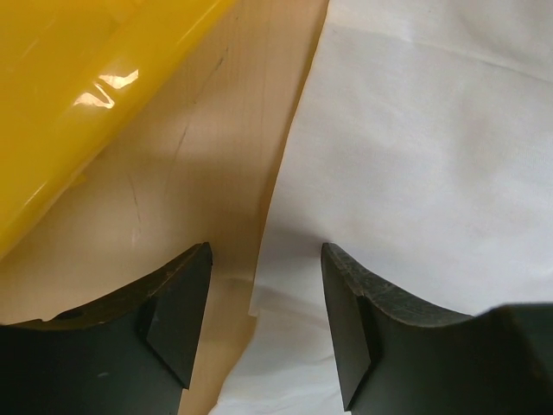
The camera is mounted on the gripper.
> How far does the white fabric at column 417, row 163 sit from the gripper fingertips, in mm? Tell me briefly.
74 mm, roughly.
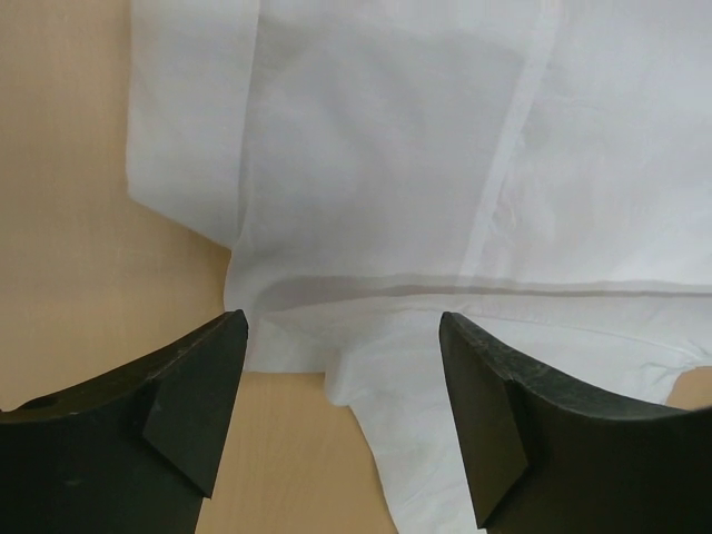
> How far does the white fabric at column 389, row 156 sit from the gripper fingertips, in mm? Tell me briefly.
67 mm, roughly.
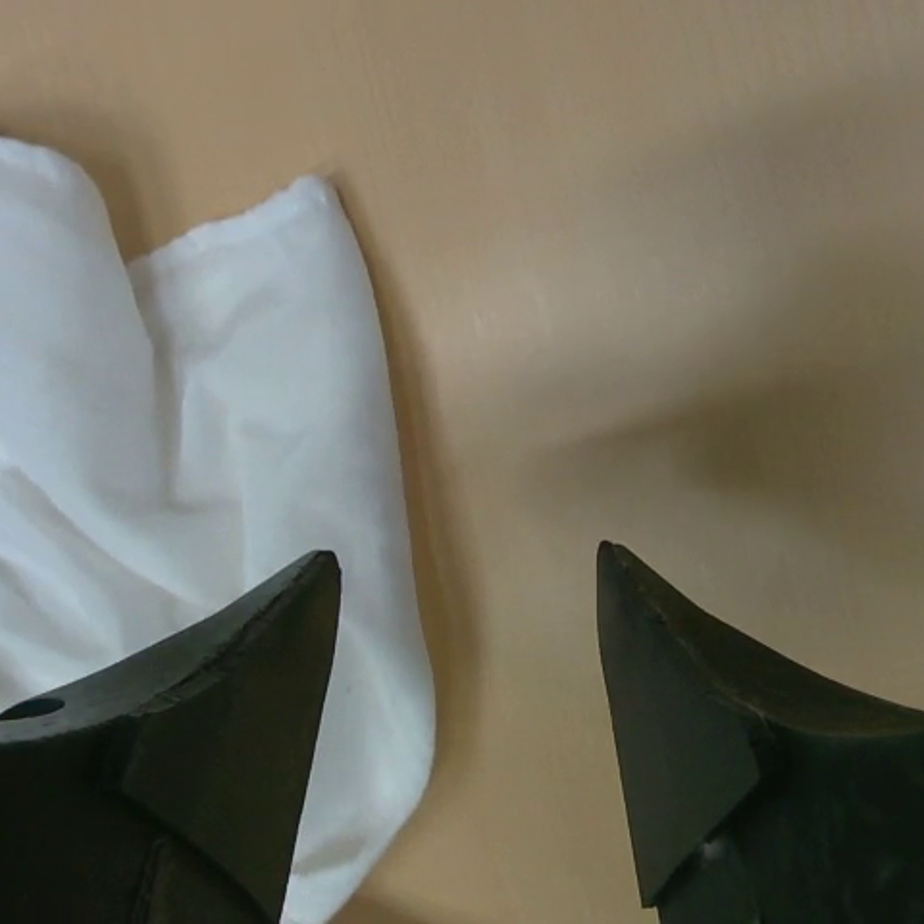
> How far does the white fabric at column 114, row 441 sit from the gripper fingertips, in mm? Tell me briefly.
130 mm, roughly.
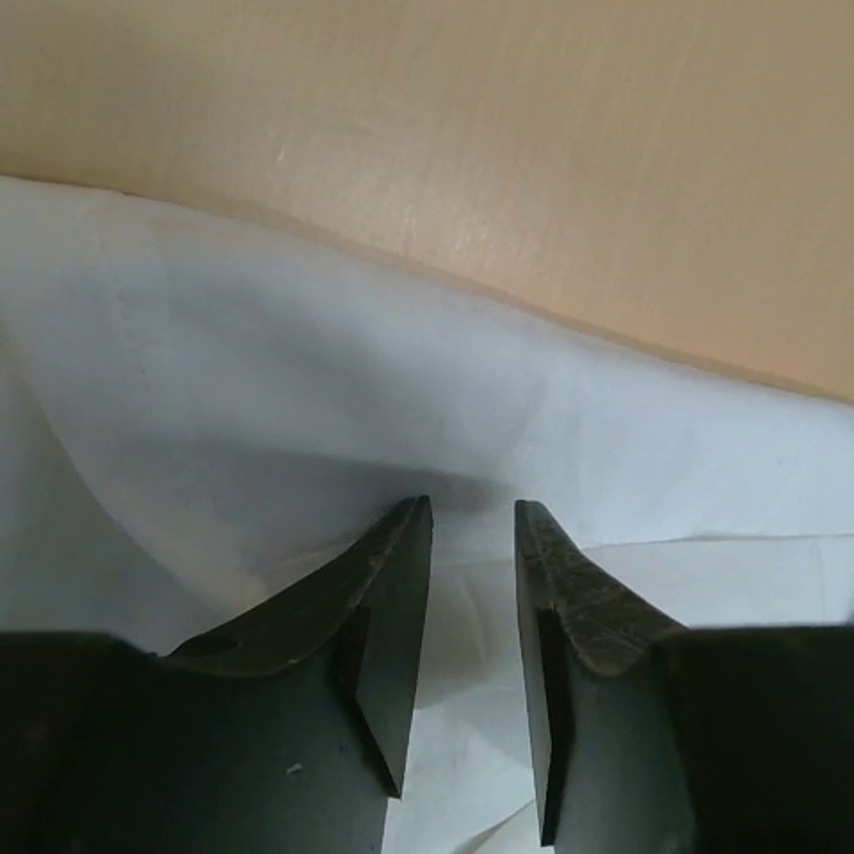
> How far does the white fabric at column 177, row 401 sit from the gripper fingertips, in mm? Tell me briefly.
62 mm, roughly.
